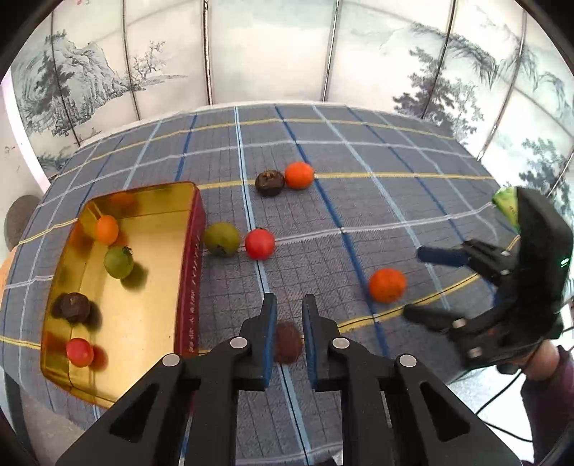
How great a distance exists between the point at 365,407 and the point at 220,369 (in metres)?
0.044

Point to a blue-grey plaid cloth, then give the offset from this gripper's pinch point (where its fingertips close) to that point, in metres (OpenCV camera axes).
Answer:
(358, 222), offset (0.092, -0.060, 0.141)

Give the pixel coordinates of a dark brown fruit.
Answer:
[287, 342]

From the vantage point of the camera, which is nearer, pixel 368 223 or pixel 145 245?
pixel 145 245

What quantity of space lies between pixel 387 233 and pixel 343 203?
0.235ft

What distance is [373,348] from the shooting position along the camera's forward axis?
0.589 ft

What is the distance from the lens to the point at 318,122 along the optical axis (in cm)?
45.1

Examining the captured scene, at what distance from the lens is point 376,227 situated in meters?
0.269

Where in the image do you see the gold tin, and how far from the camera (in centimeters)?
[187, 272], 16.9 centimeters

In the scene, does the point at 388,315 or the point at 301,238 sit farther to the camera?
the point at 301,238

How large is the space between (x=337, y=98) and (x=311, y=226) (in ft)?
2.815

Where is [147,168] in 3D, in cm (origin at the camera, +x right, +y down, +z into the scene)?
(-24.9, -13.3, 32.1)

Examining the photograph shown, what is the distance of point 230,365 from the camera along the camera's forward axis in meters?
0.061

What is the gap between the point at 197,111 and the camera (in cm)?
47.8

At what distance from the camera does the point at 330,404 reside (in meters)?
0.149

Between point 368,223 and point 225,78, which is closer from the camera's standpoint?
point 368,223

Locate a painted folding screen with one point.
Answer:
[250, 53]

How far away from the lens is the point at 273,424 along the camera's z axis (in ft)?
0.448

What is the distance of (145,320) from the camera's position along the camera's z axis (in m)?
0.178

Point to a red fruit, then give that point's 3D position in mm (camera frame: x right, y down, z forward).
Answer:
(259,244), at (-27, 1, 213)

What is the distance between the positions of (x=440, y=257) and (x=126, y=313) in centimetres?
33.3

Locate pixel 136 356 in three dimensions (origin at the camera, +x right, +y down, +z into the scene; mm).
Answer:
(-146, 109, 155)

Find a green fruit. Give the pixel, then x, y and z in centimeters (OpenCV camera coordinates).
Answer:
(221, 238), at (-6.4, -0.5, 20.9)
